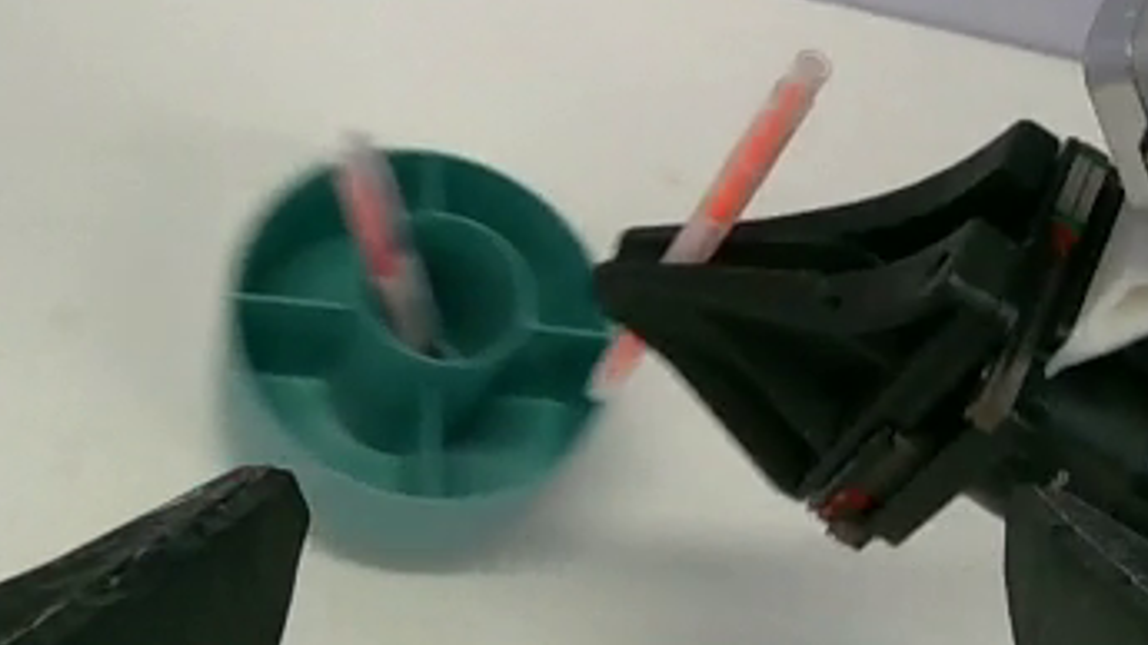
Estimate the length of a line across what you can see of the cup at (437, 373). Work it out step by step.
True size ≈ 15.2 cm
Endpoints: (268, 211), (546, 478)
Size in the image = √((546 - 268)² + (478 - 211)²) = 385 px
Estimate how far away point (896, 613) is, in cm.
63.3
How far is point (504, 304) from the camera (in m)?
0.50
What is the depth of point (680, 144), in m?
0.70
